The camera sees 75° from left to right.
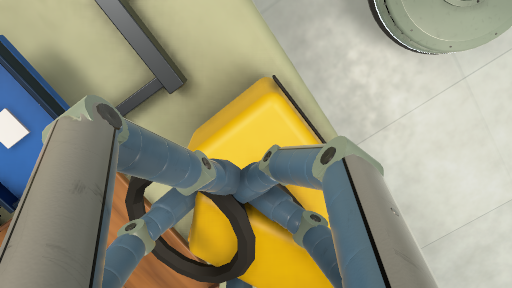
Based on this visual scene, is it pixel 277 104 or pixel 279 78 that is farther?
pixel 279 78

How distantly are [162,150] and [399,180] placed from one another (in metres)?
1.40

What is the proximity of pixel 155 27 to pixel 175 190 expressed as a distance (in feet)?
1.05

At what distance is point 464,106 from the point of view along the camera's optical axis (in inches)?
49.41

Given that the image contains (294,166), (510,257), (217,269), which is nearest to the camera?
(294,166)

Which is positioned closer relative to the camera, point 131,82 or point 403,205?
point 131,82

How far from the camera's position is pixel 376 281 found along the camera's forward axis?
0.171 feet

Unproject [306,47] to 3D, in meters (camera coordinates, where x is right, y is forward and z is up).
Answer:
(0.174, 1.159, 0.333)

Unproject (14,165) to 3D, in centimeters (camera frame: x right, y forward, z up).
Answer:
(-29.7, 41.2, -2.6)

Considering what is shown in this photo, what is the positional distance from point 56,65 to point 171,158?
0.42m

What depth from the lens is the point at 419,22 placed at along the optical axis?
88.5cm

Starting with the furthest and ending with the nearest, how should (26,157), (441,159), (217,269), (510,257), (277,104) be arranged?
(510,257), (441,159), (26,157), (277,104), (217,269)

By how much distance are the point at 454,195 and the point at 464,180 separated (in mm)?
74

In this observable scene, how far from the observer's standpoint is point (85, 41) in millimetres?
428

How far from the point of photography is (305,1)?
1.11 m

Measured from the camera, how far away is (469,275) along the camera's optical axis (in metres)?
1.54

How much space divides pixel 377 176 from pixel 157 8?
411 mm

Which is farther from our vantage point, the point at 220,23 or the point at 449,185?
the point at 449,185

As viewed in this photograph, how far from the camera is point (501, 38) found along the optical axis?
3.846ft

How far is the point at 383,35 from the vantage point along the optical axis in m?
1.15

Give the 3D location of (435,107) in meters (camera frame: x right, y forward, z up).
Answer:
(0.670, 1.252, 0.136)

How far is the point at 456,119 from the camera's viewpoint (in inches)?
50.08

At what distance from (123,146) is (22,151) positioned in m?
0.41
